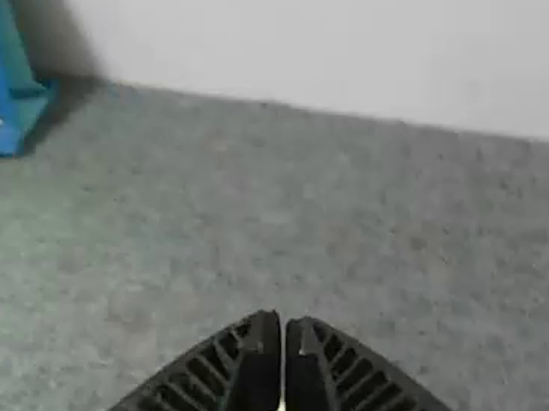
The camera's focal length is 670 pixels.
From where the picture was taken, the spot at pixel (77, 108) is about 602 millimetres away.
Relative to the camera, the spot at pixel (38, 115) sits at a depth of 594 millimetres.
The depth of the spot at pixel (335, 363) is 119 millimetres.
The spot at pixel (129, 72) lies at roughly 617 millimetres from the camera.
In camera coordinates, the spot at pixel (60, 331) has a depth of 429 millimetres.
